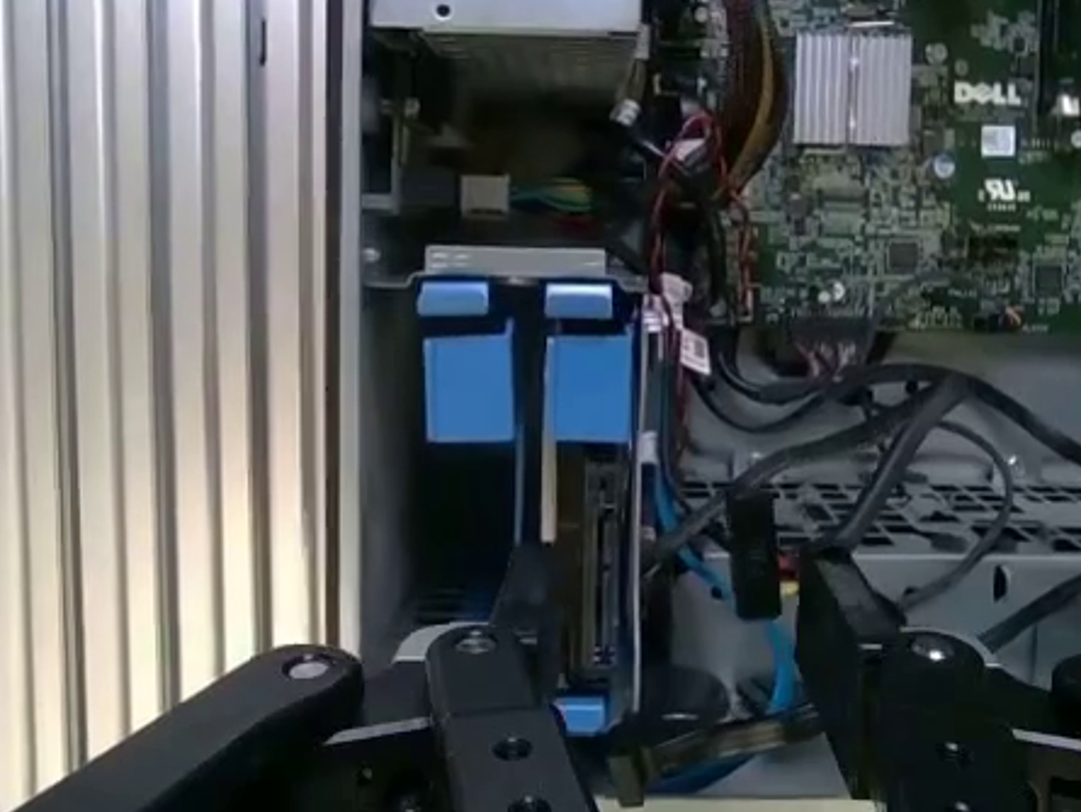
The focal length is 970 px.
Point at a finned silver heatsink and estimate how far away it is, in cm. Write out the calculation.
Position in the image: (851, 69)
Opposite edges: (852, 30), (852, 144)
Size in the image = 144 - 30 = 114 px
Real size ≈ 4.2 cm
Distance = focal length * real size / size in the image = 970 * 4.2 / 114 = 35.7 cm
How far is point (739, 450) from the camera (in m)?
0.383
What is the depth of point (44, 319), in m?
0.388
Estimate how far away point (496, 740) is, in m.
0.088
